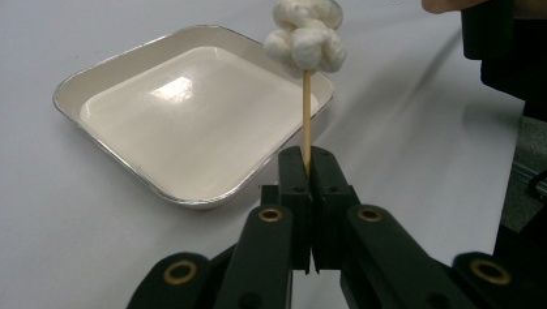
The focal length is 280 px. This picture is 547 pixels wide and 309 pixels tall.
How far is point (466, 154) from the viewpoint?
201 mm

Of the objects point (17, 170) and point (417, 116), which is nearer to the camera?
point (17, 170)

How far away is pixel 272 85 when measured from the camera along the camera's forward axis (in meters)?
0.232

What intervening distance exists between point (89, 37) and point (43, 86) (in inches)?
3.08

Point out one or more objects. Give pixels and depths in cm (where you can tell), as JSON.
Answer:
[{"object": "white square tray", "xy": [187, 115], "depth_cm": 20.0}, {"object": "thin wooden skewer", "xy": [307, 115]}]

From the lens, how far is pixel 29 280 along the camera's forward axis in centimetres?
12.4

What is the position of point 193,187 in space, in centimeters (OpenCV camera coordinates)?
(-4.6, 1.9, 16.2)

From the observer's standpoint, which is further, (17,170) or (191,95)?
(191,95)

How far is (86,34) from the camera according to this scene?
0.264 metres

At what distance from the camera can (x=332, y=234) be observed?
0.075m

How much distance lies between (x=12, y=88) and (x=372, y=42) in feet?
1.063

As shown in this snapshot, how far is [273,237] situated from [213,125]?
145mm

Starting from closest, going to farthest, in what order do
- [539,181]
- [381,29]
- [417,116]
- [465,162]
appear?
1. [465,162]
2. [417,116]
3. [381,29]
4. [539,181]

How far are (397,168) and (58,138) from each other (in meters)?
0.220

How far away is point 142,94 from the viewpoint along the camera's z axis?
211 millimetres

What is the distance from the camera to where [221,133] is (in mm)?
191

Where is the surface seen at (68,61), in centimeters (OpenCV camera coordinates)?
(-17.1, -7.7, 23.3)

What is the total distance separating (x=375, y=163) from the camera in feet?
0.617
